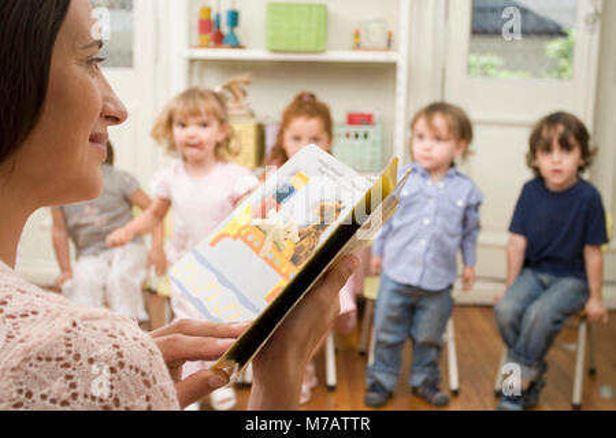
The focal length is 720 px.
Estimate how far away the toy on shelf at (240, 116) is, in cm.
279.1
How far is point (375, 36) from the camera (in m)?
2.93
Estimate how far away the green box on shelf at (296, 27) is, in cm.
280.1
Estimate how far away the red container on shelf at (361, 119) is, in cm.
290.4
